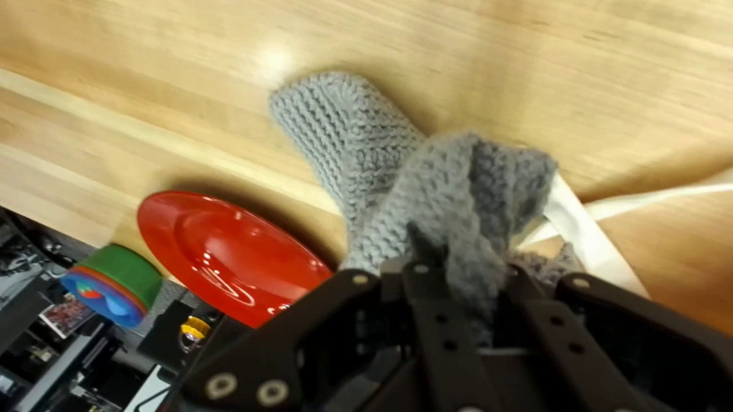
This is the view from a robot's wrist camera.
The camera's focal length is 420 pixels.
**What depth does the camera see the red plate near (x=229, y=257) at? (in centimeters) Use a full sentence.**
The camera sees the red plate near (x=229, y=257) at a depth of 47.4 cm.

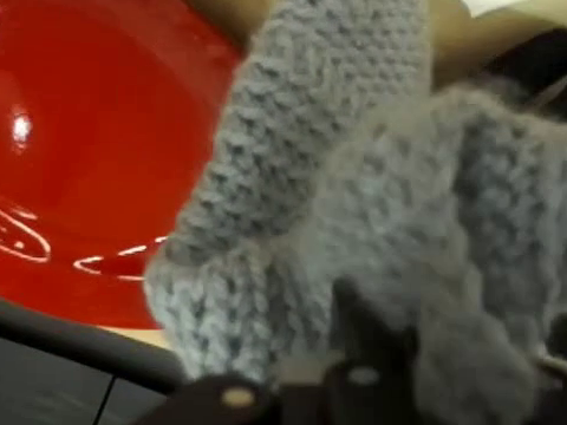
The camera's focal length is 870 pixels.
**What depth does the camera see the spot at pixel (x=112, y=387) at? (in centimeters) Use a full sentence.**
The camera sees the spot at pixel (x=112, y=387) at a depth of 237.5 cm.

